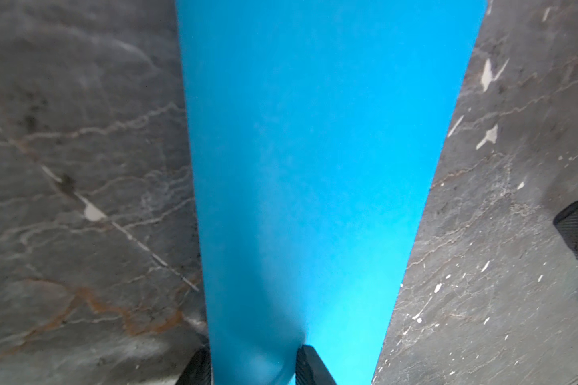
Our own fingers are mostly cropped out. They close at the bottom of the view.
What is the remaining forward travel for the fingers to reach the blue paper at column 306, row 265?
7 mm

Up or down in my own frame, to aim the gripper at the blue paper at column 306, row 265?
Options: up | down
up

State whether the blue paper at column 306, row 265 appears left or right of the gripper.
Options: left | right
right

